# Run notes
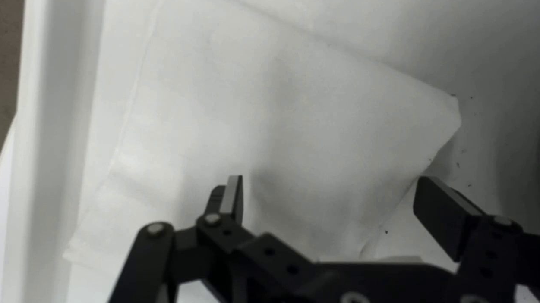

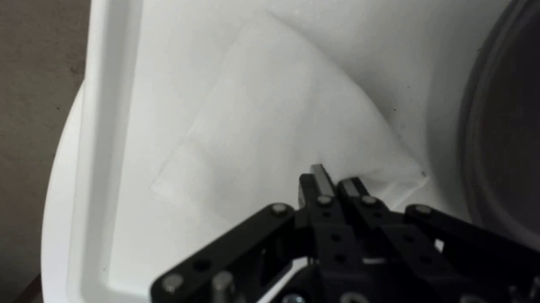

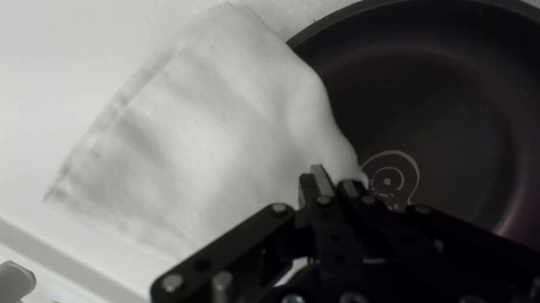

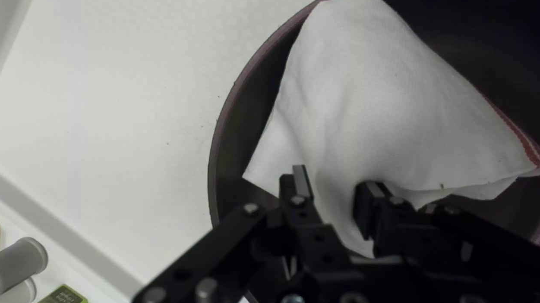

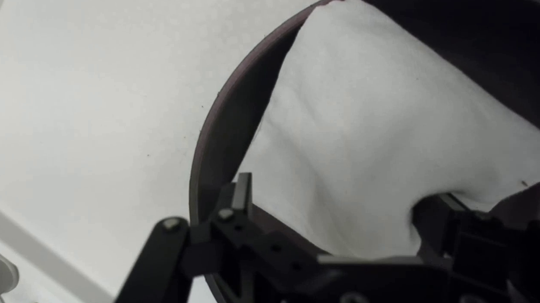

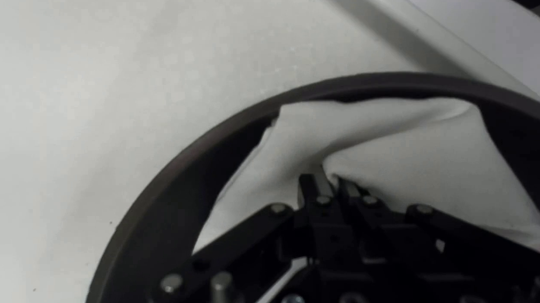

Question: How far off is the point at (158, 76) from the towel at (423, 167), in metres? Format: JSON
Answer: {"value_m": 0.162}

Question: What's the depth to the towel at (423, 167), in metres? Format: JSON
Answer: {"value_m": 0.153}

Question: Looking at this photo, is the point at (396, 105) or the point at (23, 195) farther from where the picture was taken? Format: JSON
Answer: {"value": "point at (23, 195)"}

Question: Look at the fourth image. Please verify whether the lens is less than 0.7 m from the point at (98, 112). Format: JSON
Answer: {"value": true}

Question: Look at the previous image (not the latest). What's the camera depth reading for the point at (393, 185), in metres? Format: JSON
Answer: {"value_m": 0.154}

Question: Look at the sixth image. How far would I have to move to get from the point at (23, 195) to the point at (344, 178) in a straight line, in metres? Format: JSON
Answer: {"value_m": 0.205}

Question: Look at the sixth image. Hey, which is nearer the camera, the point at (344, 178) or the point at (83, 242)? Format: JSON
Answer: {"value": "point at (344, 178)"}

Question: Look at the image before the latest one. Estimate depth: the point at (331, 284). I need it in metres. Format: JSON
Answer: {"value_m": 0.076}

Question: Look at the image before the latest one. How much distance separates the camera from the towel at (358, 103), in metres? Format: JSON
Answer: {"value_m": 0.154}

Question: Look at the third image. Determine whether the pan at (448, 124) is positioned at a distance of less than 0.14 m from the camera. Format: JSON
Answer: {"value": false}

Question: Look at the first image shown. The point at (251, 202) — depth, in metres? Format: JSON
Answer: {"value_m": 0.170}

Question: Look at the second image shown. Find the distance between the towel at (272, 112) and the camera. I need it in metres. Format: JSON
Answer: {"value_m": 0.222}

